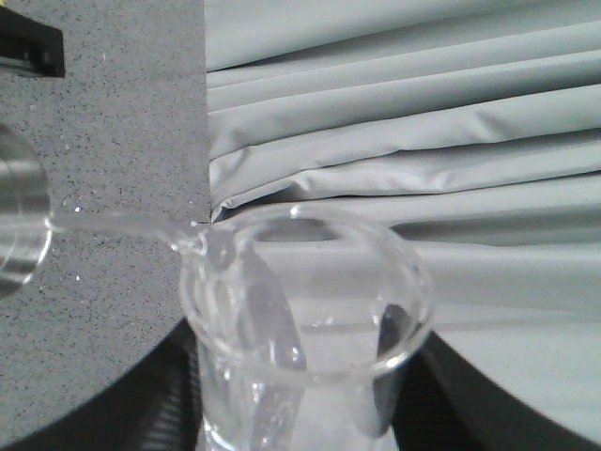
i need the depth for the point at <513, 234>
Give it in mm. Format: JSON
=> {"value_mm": 535}
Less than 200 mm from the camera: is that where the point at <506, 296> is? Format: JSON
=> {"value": false}
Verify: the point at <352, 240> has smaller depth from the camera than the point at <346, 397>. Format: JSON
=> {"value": false}
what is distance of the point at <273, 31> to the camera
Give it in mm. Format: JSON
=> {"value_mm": 594}
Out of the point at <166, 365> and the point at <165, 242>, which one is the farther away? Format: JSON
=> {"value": "point at <165, 242>"}
